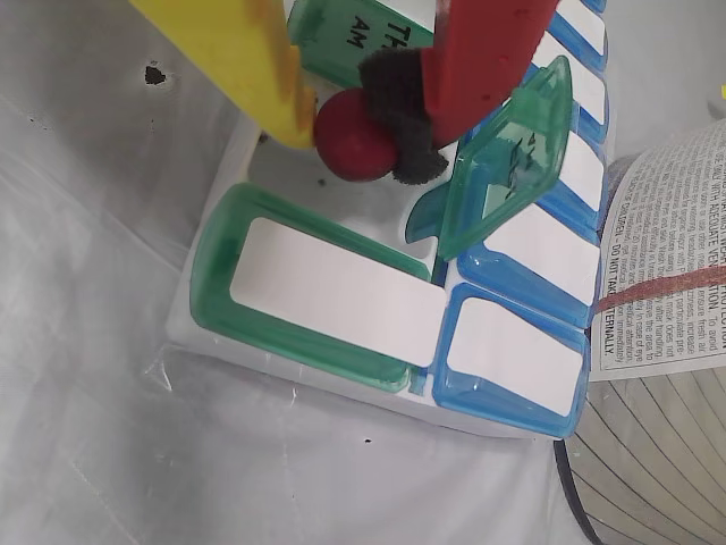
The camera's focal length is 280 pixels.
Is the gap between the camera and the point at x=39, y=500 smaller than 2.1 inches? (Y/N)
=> N.
